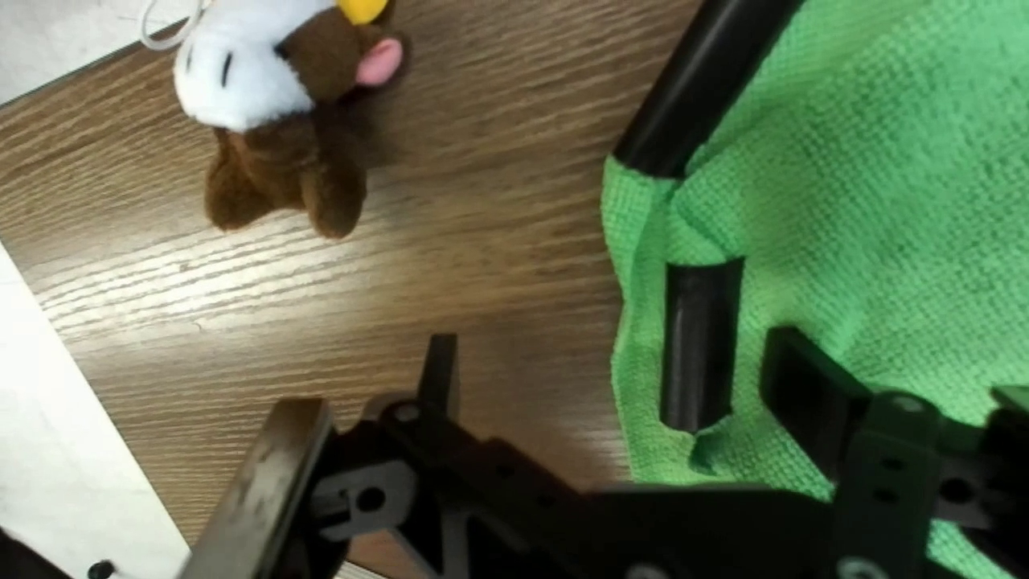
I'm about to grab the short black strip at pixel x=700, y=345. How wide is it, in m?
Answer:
0.019 m
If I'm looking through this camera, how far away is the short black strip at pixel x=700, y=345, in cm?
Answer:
15.4 cm
